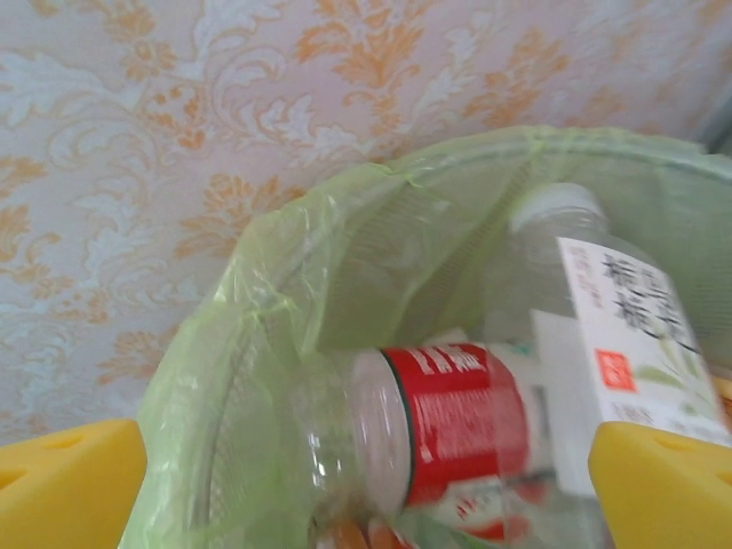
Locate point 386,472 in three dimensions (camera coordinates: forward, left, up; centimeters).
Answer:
(16.5, -0.9, -7.2)

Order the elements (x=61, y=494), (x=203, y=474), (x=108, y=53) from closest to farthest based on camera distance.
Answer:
(x=61, y=494) < (x=108, y=53) < (x=203, y=474)

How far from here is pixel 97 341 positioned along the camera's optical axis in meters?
0.199

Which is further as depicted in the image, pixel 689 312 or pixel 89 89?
pixel 689 312

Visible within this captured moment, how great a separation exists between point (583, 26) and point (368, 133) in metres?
0.114

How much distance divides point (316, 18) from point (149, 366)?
0.615 ft

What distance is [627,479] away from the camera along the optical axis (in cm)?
8.2

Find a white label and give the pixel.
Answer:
(618, 309)

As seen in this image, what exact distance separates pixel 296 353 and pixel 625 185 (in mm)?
159

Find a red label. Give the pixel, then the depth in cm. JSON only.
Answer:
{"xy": [458, 418], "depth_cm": 17.1}

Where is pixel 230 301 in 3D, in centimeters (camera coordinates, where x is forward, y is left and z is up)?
(15.4, 4.5, -0.9)

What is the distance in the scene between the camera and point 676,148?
7.28 inches

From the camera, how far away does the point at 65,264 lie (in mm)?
159

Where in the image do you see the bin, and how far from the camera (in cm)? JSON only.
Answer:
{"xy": [286, 264], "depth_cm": 16.3}

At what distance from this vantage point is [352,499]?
0.168 meters

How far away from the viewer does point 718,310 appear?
0.660ft

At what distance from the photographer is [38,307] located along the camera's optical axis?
0.167 meters

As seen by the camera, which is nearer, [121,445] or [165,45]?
[121,445]

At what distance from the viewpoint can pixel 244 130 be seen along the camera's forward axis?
0.153 meters

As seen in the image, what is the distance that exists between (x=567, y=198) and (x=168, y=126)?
0.166m
